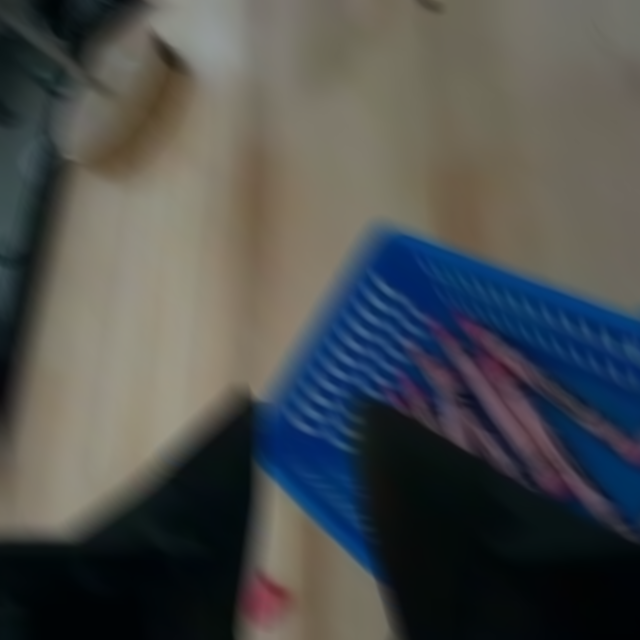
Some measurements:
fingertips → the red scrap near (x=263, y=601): 19.6 cm.
